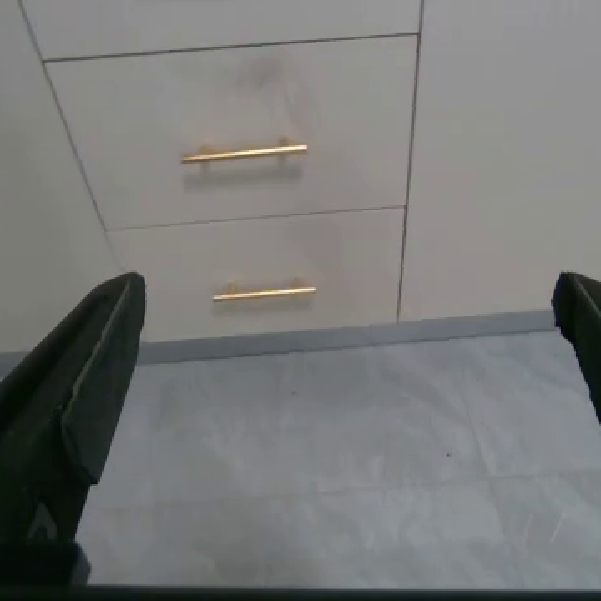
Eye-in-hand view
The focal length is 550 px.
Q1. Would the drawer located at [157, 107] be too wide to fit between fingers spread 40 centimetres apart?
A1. no

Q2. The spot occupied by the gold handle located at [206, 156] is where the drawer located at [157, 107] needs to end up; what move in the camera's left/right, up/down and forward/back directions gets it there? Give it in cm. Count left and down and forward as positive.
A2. -5.1, +4.8, +4.0

